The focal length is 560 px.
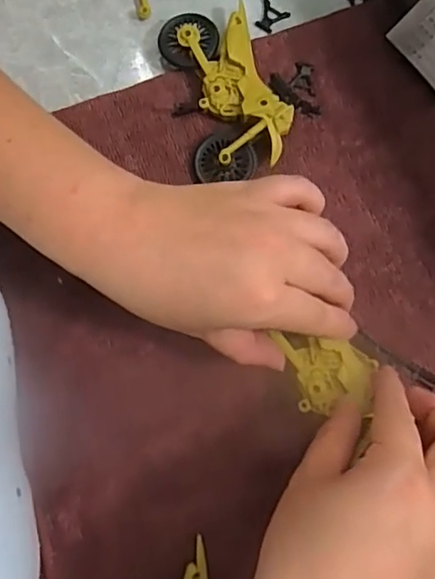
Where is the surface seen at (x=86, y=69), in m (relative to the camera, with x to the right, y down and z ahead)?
(-0.086, -0.145, 0.342)

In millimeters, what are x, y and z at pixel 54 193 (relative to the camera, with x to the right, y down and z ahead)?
(-74, -46, 247)

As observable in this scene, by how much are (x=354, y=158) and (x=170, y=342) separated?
15.9 cm

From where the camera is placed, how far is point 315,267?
0.273m

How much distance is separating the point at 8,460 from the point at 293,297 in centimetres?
14.8

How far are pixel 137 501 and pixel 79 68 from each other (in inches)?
10.22

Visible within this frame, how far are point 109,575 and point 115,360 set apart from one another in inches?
4.21

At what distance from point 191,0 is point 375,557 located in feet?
1.056

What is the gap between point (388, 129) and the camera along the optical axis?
0.342 metres

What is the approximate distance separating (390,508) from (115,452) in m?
0.156

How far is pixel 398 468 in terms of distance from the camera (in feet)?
0.777

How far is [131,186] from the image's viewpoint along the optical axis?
260 mm

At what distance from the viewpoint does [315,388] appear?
0.309 metres

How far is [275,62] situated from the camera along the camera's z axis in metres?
0.340

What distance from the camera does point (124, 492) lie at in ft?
1.069

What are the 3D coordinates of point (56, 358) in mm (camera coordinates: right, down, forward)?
(-90, 34, 323)

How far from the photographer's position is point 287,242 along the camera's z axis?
0.258 m

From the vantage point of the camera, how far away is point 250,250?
0.247m
